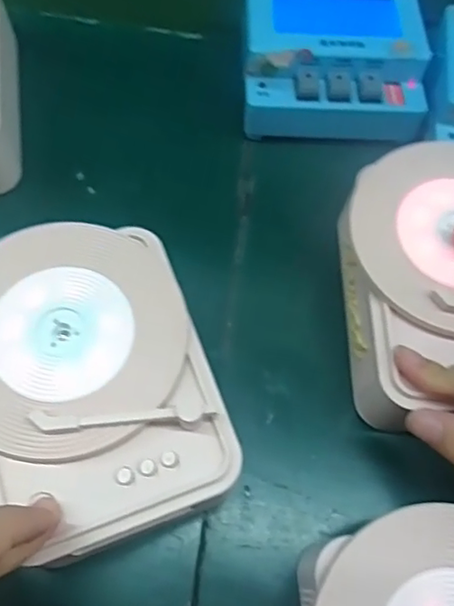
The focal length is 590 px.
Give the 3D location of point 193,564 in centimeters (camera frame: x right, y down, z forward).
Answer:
(-1.4, 11.2, 25.2)

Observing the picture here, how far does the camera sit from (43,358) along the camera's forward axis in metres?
0.237

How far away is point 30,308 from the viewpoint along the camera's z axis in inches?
9.64

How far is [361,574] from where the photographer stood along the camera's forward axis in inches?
8.17

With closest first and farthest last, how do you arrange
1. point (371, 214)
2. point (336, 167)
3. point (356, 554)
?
point (356, 554), point (371, 214), point (336, 167)

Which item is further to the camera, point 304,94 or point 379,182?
point 304,94

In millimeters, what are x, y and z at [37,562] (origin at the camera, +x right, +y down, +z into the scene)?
(-68, 93, 210)

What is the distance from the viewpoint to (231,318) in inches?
11.86

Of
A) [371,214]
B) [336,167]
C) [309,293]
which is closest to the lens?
[371,214]

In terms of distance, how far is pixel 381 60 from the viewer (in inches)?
12.76

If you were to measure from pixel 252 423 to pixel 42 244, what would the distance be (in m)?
0.125

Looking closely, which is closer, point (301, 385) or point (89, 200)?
point (301, 385)

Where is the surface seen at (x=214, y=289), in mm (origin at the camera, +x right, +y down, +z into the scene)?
(-7, -7, 307)

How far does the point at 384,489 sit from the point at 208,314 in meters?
0.118

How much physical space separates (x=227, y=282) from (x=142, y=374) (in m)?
0.089

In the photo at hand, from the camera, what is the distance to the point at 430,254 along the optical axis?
0.265 m

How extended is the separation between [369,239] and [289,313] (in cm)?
6.0

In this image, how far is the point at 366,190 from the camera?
10.96 inches

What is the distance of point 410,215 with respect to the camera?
0.274 metres

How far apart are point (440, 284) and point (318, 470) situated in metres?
0.101

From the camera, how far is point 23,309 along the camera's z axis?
0.803 ft

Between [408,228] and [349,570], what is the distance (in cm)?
14.9

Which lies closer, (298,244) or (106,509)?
(106,509)
